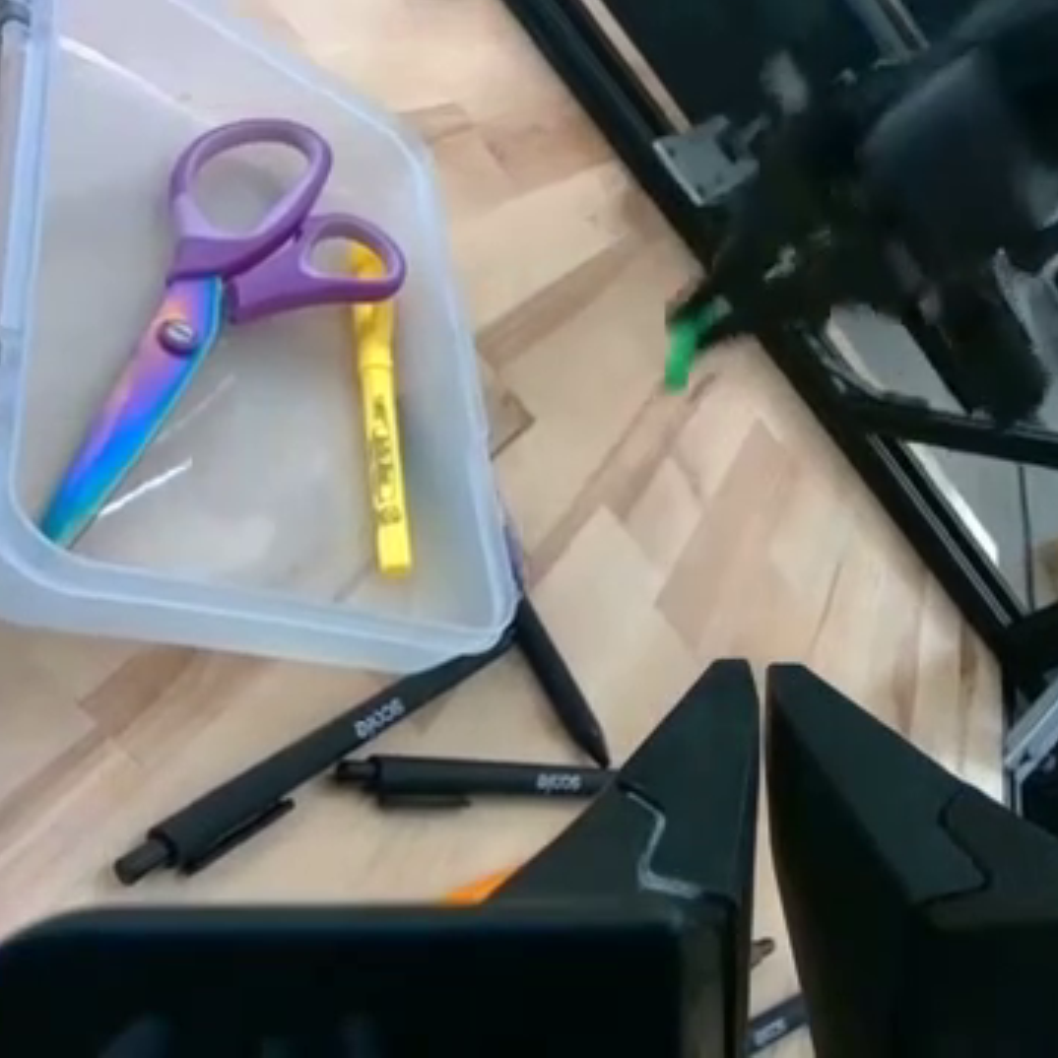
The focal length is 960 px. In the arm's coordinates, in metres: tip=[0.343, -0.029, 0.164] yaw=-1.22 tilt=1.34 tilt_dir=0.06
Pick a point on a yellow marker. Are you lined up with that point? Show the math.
Yellow marker: at (376, 412)
Spot straight below the gripper: (64, 1053)
Gap right in the image ≈ 0.001 m
Gap up in the image ≈ 0.197 m
Image right, in the arm's axes = (cos(yaw), sin(yaw)) = (cos(-1.22), sin(-1.22)) = (0.344, -0.939)
Image up, in the arm's axes = (-sin(yaw), cos(yaw)) = (0.939, 0.344)
Move = gap right × image right + gap up × image up = 0.001 × (0.344, -0.939) + 0.197 × (0.939, 0.344) = (0.185, 0.067) m
New position = tip + move = (0.343, -0.029) + (0.185, 0.067) = (0.528, 0.038) m
Distance to move = √(0.185² + 0.067²) = 0.197 m
Lined up (within 0.02 m)? 0.197 ≥ 0.02, so no
